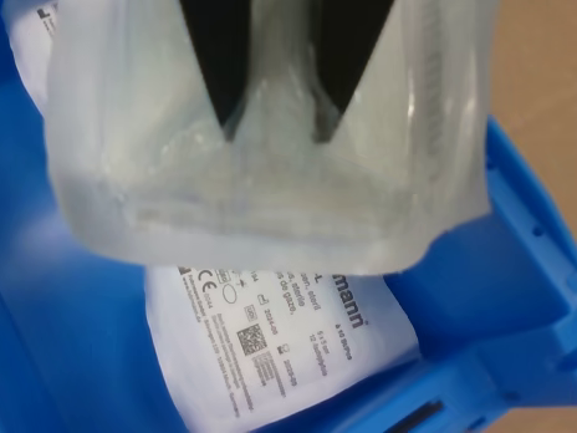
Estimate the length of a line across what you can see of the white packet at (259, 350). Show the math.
Actual size ≈ 8.9 cm
Endpoints: (156, 350), (417, 350)
Apparent size = 417 - 156 = 261 px
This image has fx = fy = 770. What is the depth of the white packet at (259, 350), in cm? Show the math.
Distance = focal length × actual size / apparent size = 770 × 8.9 / 261 = 26.3 cm
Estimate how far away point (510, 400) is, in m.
0.232
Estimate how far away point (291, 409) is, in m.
0.254
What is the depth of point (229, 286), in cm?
26.3
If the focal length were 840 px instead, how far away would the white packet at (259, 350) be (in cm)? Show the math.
Distance = focal length × actual size / apparent size = 840 × 8.9 / 261 = 28.6 cm
